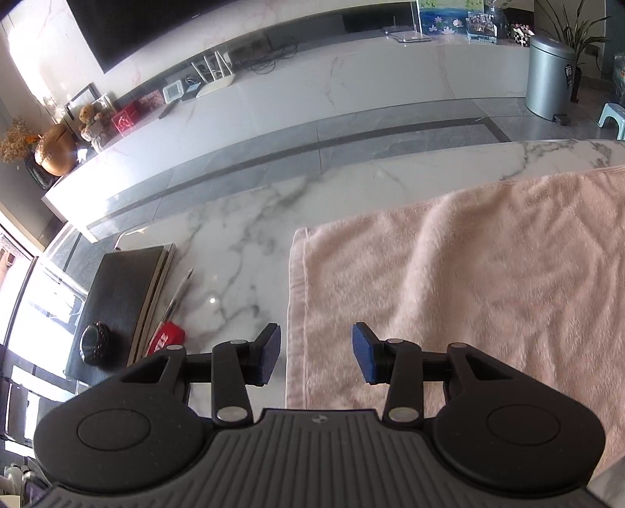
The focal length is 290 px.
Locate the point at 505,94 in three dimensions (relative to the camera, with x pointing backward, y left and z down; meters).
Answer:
(-1.061, -0.940, -0.832)

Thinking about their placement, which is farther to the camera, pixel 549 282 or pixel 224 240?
pixel 224 240

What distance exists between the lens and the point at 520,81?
0.982 metres

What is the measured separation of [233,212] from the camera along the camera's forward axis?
1.250 feet

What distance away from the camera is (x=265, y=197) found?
382mm

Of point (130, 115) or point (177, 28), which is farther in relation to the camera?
point (130, 115)

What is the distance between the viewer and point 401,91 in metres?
1.123

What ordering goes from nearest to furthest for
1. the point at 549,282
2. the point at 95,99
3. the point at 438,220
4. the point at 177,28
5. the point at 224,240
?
the point at 549,282 < the point at 438,220 < the point at 224,240 < the point at 177,28 < the point at 95,99

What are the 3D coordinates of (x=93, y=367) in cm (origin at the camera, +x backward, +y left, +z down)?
(-26.0, 27.3, 13.1)

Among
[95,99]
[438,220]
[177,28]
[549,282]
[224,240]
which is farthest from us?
[95,99]

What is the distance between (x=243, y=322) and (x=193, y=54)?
1471 millimetres

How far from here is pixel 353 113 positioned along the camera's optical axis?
1.220 m

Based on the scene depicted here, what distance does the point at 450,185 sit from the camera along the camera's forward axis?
0.318m

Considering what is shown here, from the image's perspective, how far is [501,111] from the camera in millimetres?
1015

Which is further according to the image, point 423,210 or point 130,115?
point 130,115

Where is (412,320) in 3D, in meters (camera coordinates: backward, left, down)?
(-0.237, -0.081, 0.051)

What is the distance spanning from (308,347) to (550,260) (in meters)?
0.255

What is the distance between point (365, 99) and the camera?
116.1cm

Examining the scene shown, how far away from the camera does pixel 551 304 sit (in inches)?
7.87

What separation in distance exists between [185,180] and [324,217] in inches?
46.47

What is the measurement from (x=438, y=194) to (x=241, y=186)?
35.98 inches

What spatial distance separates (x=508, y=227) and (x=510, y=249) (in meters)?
0.030

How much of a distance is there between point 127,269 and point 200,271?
0.118m
